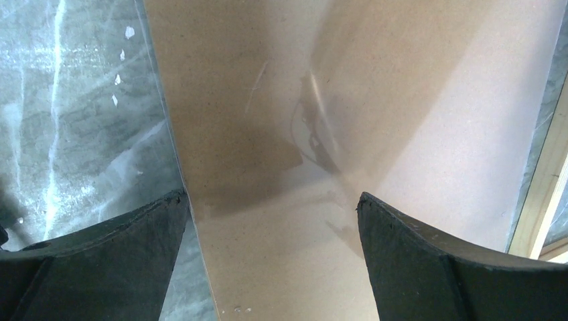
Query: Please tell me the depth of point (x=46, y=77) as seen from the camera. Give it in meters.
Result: About 0.11 m.
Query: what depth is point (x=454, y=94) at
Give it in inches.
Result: About 8 in.
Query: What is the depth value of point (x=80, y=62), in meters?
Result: About 0.12 m.
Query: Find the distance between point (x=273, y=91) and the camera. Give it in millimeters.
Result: About 150 mm.
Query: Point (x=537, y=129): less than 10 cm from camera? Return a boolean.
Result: False
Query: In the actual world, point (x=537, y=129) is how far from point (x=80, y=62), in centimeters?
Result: About 36 cm.
